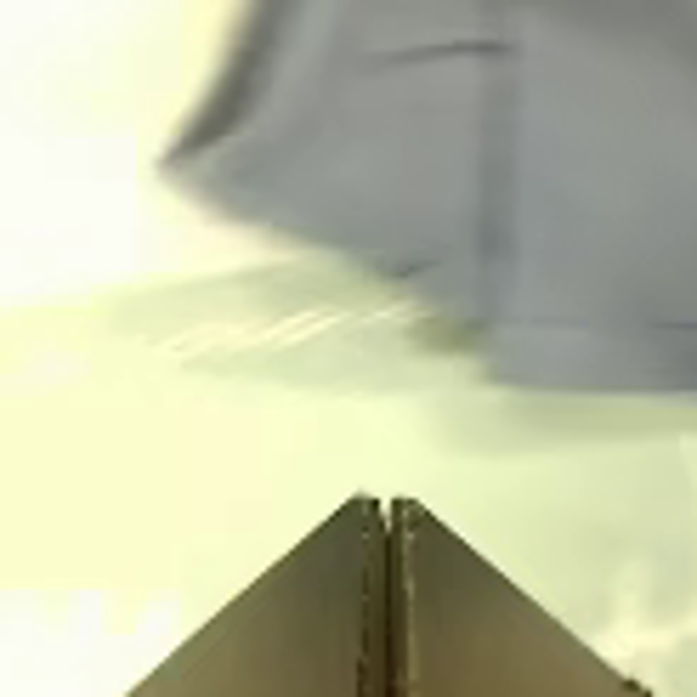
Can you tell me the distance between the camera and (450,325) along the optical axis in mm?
406

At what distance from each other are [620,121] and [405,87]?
0.241 feet

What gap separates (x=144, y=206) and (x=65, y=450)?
0.228ft

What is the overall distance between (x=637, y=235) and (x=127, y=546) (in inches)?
7.30

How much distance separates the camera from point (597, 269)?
425 mm

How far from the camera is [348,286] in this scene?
39.6cm

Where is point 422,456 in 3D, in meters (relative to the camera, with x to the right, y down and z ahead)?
(0.022, 0.032, 0.402)

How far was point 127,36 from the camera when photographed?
1.231 feet

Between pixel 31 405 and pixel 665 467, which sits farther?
pixel 665 467

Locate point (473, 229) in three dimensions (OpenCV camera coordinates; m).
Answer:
(0.038, -0.036, 0.410)

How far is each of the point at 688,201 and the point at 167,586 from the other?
0.669 ft

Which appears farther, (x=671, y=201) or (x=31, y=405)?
(x=671, y=201)

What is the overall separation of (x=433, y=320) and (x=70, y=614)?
0.435 ft

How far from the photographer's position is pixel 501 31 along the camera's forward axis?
1.361 feet

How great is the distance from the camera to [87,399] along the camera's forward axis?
0.369 metres

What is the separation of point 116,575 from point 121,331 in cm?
6.6

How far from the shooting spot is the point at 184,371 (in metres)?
0.378

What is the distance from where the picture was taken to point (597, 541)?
422 millimetres

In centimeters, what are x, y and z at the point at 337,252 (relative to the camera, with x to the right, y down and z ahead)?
(-0.3, -2.8, 39.5)

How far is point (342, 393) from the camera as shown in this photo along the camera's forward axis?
0.394 meters
